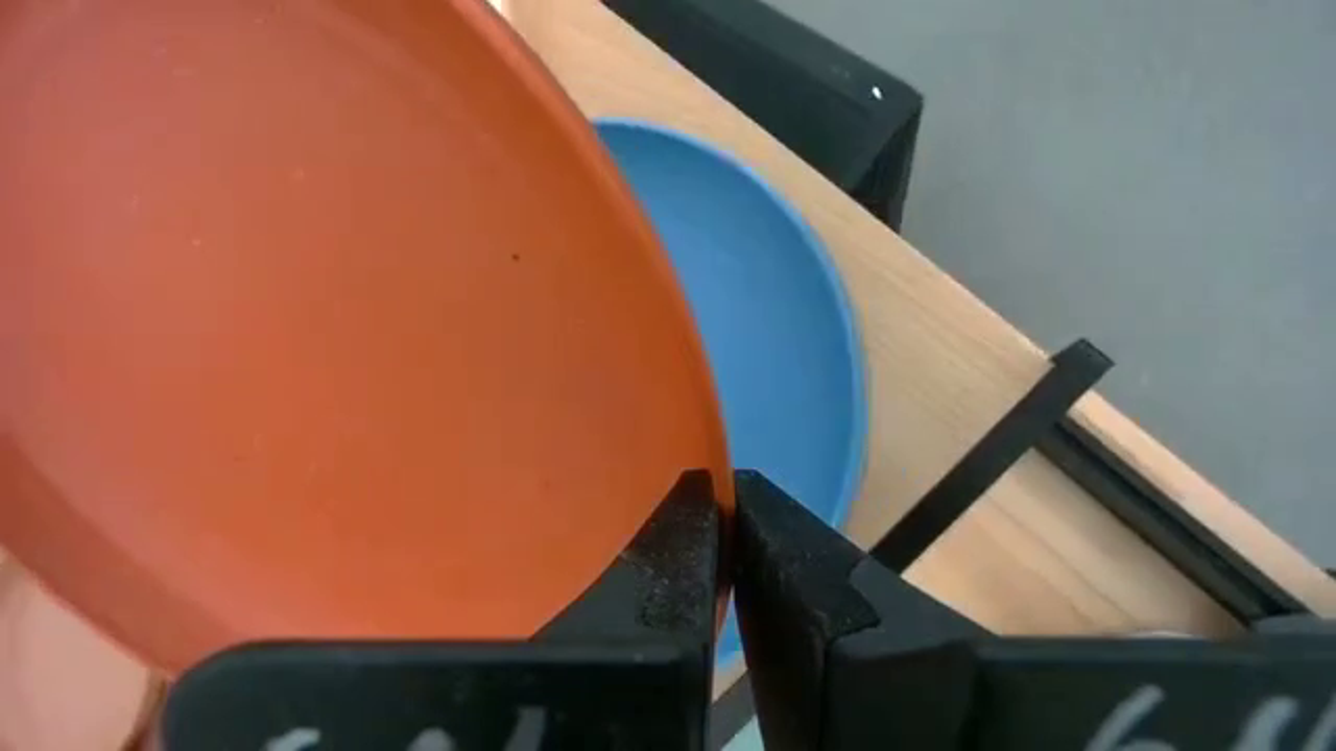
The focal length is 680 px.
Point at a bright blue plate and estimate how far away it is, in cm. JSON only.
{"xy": [783, 357], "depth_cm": 21.2}
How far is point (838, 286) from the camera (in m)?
0.199
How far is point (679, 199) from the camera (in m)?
0.229
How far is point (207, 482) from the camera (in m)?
0.163
